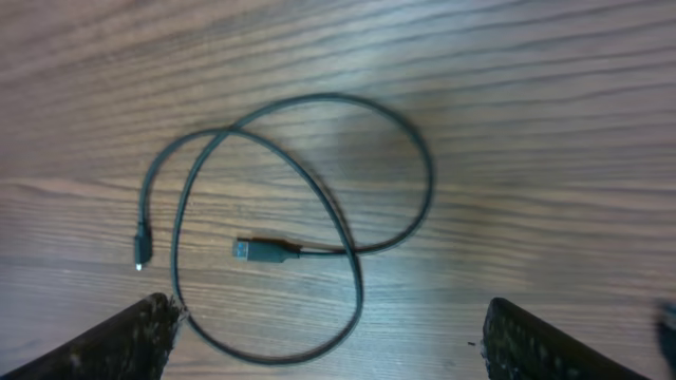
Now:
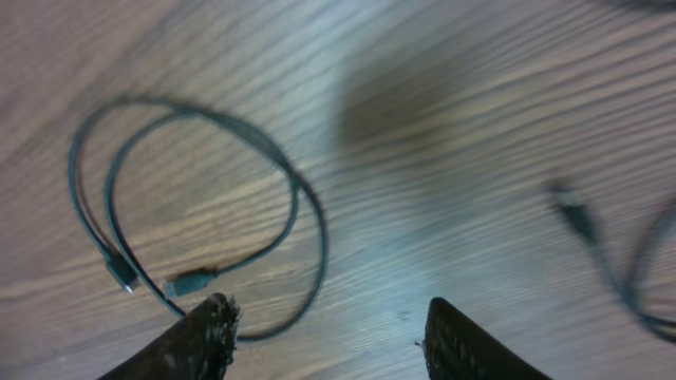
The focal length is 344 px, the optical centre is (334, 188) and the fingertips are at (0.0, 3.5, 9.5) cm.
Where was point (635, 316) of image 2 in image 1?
out of view
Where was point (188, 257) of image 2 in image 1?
[258, 225]
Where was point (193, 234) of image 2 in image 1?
[276, 206]
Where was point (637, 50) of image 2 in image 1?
out of view
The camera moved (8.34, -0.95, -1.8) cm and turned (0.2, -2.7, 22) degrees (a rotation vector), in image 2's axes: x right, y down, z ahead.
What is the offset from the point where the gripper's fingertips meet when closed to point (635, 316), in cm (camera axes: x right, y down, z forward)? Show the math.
In image 1: out of view, so can't triangulate
Depth by eye ≈ 23.8 cm
Right of the camera ≈ 21.1 cm
Down from the camera ≈ 9.0 cm
From the fingertips = (right, down, depth) - fingertips = (21.1, 9.0, 23.8) - (0.0, 3.5, 9.5) = (21.1, 5.5, 14.3) cm
Between the fingers? no
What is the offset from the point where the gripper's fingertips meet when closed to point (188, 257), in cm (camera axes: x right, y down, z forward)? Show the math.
In image 1: (258, 225)
Lens distortion: small
With the camera's turn undone = (258, 225) rotated by (-0.2, 2.7, -22) degrees = (294, 248)
Shift in x = 294 - 188 = 106 px
Pixels from centre = 294 - 334 = -40 px
Depth = (focal length · move right - pixels from centre · move ahead) / shift = (344 · 8.34 - (-40) · (-1.8)) / 106 = (2868.96 - 72) / 106 = 2796.96 / 106 = 26.4 cm
Right of the camera = (x - centre x) · depth / focal length = (188 - 334) · 26.4 / 344 = -11.2 cm
Down from the camera = (y - centre y) · depth / focal length = (257 - 188) · 26.4 / 344 = 5.3 cm
From the fingertips = (right, down, depth) - fingertips = (-11.2, 5.3, 26.4) - (0.0, 3.5, 9.5) = (-11.2, 1.8, 16.9) cm
Between the fingers? no
